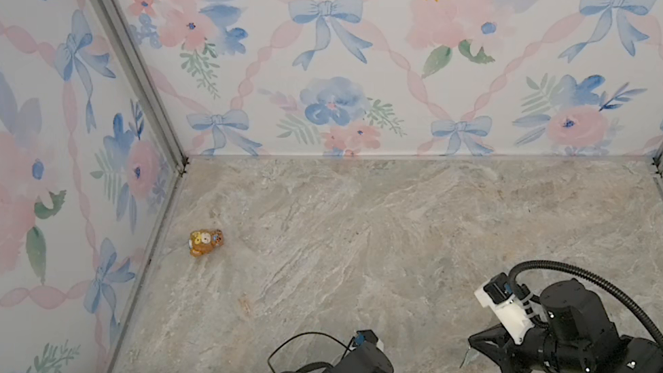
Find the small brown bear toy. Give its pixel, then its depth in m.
(200, 242), 1.036 m
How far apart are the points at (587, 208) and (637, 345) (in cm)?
59.1
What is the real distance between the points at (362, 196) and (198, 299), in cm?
41.2
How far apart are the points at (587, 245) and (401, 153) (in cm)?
48.5
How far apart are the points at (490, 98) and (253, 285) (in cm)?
65.3
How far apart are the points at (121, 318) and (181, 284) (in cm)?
13.9
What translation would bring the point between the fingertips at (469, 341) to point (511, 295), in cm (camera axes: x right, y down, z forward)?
4.2, -8.7, -10.0
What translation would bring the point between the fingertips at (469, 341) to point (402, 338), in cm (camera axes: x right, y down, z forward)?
-10.1, 3.6, 16.2
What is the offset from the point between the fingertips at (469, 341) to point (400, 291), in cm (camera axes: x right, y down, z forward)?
-10.4, -4.1, 22.3
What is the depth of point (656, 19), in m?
0.992
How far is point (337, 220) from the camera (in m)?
1.122
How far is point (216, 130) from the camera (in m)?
1.214
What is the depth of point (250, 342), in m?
0.939
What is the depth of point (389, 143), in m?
1.237
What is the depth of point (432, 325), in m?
0.963
